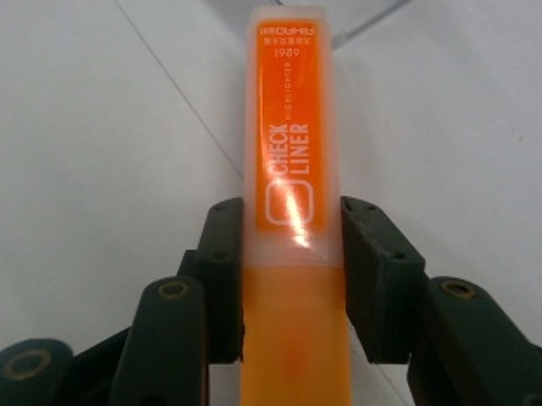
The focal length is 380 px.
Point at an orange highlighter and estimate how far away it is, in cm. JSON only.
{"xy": [296, 368], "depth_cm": 7.3}
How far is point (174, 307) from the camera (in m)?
0.062
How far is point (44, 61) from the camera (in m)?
0.145
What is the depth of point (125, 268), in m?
0.124
